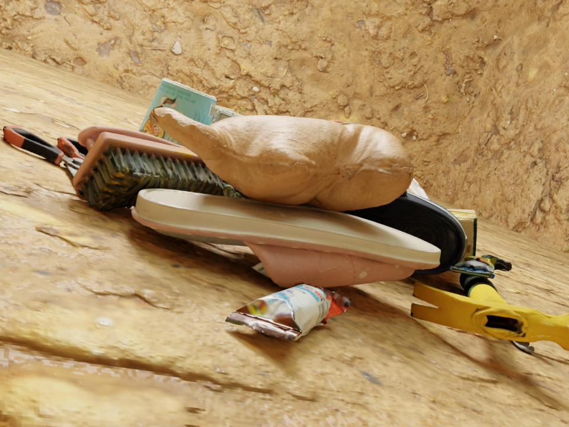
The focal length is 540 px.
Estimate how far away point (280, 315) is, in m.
0.334
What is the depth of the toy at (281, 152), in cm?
45.9
